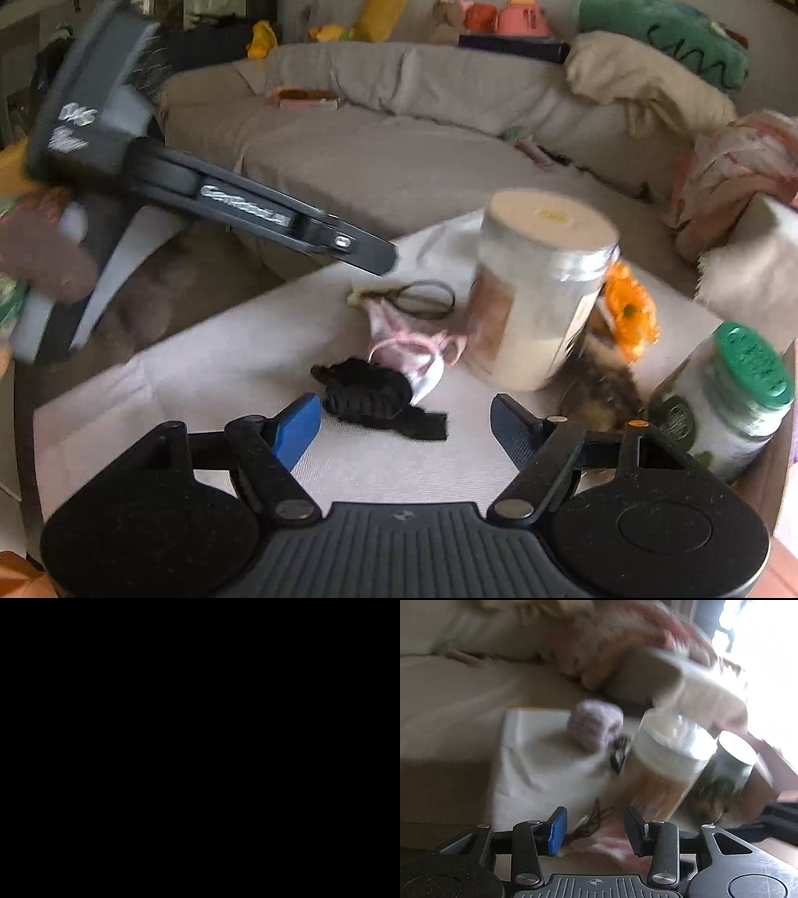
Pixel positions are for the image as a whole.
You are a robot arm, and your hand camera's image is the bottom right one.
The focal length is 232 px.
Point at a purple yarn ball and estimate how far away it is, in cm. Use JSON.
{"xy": [595, 726], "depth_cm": 30.0}
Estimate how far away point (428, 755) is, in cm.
33.5
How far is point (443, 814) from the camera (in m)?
0.397
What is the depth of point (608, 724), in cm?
30.3
